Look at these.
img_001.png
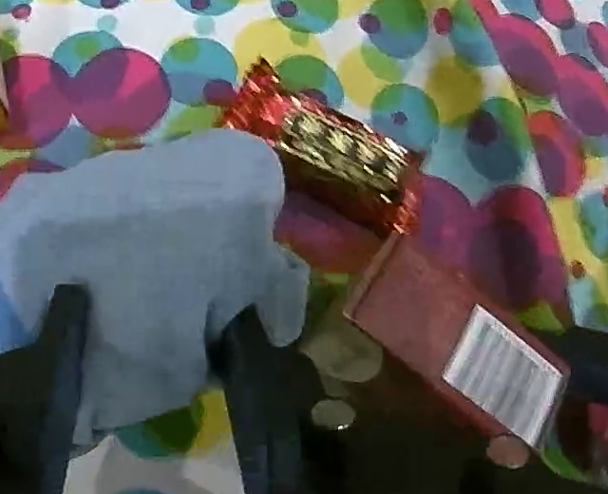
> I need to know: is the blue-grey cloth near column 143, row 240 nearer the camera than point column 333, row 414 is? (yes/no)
no
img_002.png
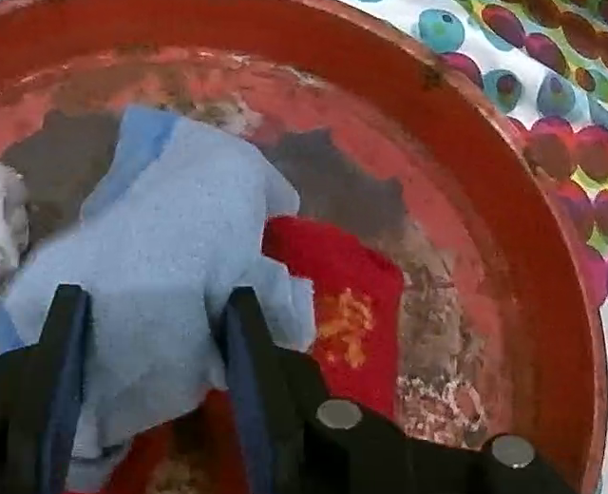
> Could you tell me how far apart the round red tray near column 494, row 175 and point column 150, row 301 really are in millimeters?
168 mm
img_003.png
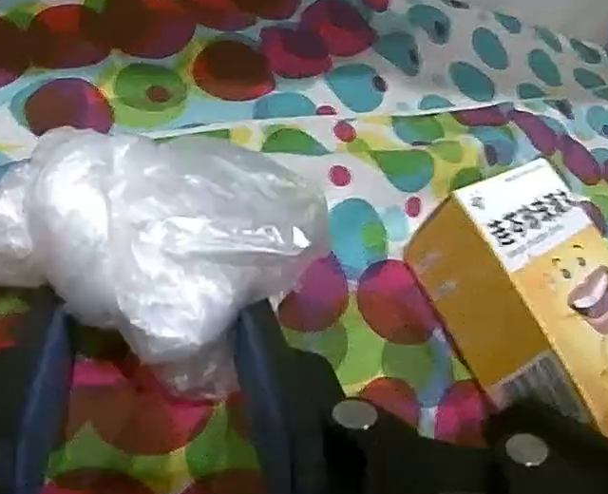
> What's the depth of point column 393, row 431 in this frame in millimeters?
84 mm
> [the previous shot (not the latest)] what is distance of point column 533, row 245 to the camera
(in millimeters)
235 mm
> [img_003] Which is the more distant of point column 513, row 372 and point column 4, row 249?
point column 513, row 372
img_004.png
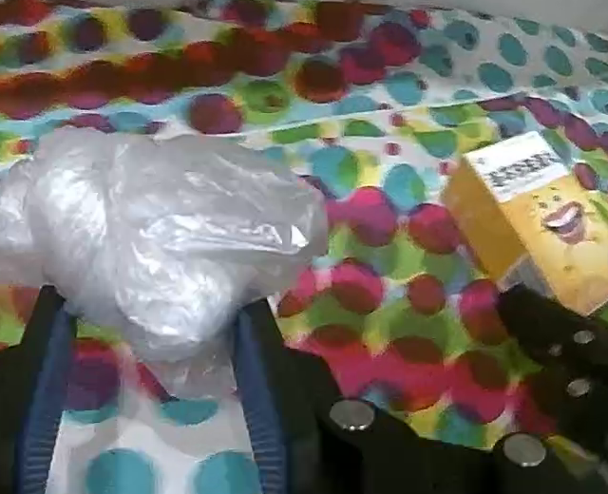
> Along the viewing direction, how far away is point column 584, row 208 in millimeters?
239 mm
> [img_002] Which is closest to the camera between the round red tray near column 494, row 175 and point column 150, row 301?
point column 150, row 301
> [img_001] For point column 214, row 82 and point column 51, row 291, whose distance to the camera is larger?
point column 214, row 82
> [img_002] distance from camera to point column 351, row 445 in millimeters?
77 mm
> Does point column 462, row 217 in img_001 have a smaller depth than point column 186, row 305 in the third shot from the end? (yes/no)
no
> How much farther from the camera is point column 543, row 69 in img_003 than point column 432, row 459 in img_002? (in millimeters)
197 mm
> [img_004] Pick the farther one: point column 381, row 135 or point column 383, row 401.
point column 381, row 135
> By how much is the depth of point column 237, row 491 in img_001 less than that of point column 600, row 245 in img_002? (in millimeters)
129 mm
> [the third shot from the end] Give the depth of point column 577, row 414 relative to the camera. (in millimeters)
214 mm
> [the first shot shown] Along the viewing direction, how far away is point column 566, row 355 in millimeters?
142 mm
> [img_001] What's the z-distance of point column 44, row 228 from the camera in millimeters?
114 mm
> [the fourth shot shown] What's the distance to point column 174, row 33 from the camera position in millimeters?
276 mm
